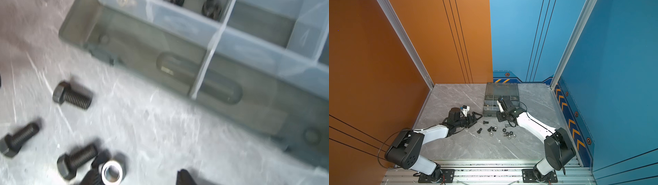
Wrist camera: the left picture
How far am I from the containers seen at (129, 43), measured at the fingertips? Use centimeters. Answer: 16.4 cm
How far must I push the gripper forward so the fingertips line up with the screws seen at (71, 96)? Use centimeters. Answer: 12.3 cm
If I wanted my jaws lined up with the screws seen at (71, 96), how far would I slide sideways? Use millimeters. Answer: 72 mm left
